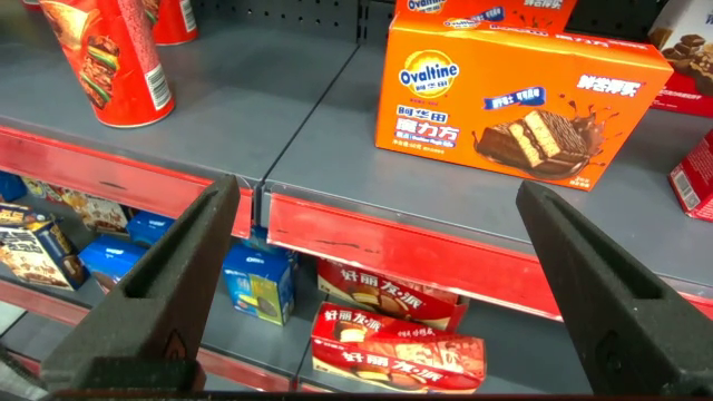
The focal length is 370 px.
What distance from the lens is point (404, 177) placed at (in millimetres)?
301

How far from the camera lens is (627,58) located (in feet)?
0.791

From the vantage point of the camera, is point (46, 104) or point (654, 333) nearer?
point (654, 333)

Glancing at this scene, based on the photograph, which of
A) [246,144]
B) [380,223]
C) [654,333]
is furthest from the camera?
[246,144]

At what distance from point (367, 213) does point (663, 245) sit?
0.217m

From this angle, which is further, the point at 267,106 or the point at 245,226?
the point at 267,106

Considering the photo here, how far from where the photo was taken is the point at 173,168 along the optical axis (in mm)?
301

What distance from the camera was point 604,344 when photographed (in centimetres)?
8.0

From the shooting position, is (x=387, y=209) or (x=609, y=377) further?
(x=387, y=209)

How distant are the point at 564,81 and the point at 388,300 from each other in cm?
46.6

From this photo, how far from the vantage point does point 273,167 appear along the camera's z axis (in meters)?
0.300

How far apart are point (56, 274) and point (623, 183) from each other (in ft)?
2.827

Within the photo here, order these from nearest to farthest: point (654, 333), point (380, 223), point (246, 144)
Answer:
1. point (654, 333)
2. point (380, 223)
3. point (246, 144)

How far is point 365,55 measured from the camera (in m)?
0.466

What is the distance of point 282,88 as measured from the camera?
39.3 cm

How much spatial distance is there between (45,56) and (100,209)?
13.09 inches

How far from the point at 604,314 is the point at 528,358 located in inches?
26.47

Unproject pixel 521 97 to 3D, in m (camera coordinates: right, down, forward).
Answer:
(0.122, -0.075, 0.269)

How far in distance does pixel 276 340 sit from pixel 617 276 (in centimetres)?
64.9

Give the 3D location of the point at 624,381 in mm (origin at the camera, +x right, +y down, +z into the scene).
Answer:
(54, 36, 74)

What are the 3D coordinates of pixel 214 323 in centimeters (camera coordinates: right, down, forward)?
(-25.6, 22.4, 67.0)

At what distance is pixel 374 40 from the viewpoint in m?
0.484

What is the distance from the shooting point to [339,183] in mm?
291
